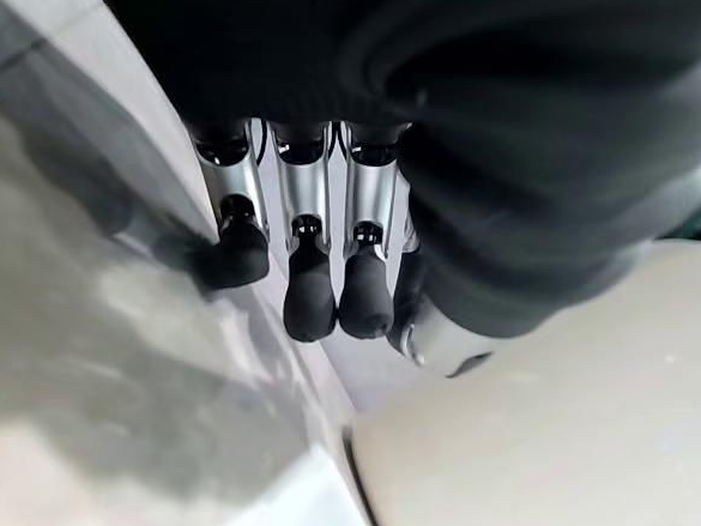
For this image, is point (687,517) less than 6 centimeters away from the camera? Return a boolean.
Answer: False
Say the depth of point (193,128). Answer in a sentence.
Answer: It's roughly 10.9 centimeters from the lens.
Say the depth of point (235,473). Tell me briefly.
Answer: Roughly 8.4 centimeters.
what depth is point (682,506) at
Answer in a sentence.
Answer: It's 15.7 centimeters away.
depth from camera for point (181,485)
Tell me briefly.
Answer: Depth: 6.6 centimeters.
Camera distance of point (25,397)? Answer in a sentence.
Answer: Its depth is about 4.8 centimeters.
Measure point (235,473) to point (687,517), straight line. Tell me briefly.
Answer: Estimated: 19.7 centimeters.
